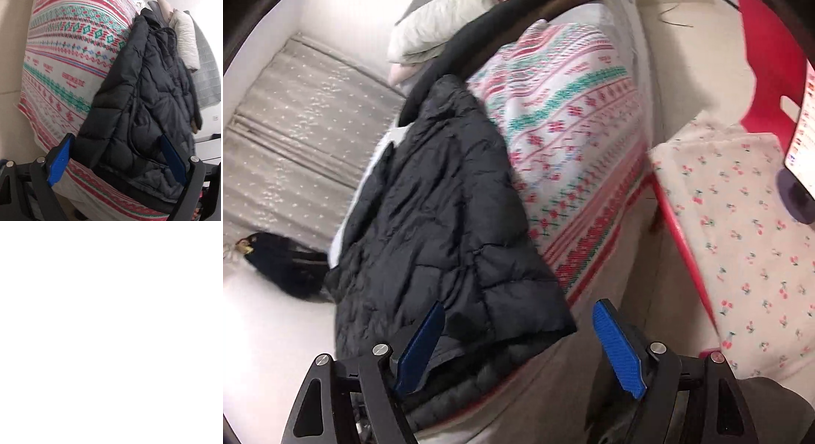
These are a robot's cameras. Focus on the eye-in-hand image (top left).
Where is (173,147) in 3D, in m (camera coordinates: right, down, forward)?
(0.050, 0.031, 0.084)

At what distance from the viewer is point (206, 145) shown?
171.9cm

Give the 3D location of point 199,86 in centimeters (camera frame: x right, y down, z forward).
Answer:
(158.0, -41.9, 168.8)

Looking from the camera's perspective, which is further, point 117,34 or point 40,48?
point 40,48

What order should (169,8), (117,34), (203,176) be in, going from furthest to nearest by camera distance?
(169,8), (117,34), (203,176)

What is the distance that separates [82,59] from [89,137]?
101 millimetres

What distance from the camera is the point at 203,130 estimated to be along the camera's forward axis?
1902 millimetres

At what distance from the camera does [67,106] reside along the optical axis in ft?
0.542

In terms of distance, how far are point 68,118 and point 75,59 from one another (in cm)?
8.4

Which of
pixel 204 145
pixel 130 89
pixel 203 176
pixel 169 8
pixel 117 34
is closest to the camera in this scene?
pixel 203 176

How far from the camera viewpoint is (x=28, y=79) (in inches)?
10.19

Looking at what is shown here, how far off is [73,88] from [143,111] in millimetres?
94

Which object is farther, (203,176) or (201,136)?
(201,136)

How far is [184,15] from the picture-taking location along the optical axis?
1.048 meters

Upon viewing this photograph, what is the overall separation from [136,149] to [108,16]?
0.189 meters

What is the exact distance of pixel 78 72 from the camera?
150 millimetres

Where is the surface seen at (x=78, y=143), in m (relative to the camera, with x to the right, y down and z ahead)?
(-0.031, 0.032, 0.109)

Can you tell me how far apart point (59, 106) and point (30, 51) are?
0.201 metres

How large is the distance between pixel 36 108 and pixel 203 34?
2.611 m

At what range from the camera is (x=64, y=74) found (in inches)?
6.29

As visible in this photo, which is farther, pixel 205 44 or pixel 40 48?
pixel 205 44

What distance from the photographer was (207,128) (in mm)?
1839

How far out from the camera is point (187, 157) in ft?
0.233
